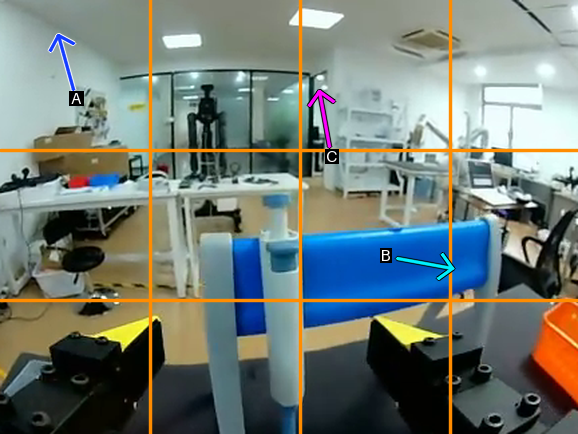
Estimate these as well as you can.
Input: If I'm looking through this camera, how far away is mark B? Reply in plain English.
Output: About 0.8 feet.
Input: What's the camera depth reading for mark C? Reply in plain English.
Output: About 18.4 feet from the camera.
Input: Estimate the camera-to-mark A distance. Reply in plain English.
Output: About 6.7 feet.
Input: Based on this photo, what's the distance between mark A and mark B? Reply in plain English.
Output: Just about 13.6 feet.
